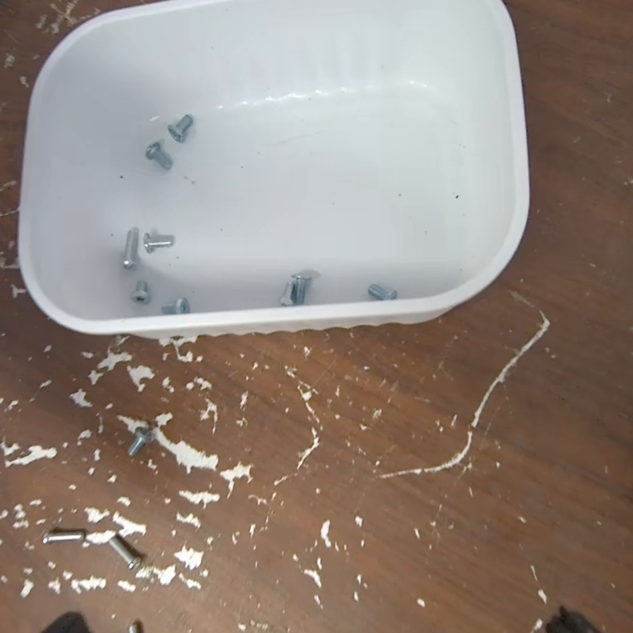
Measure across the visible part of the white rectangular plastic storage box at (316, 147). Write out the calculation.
Real span ≈ 24.0 cm
Edges: (23, 167), (524, 134)
Apparent span = √((524 - 23)² + (167 - 134)²) = 502 px
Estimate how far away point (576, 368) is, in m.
0.250
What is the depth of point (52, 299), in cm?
23.4
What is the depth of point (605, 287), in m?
0.253
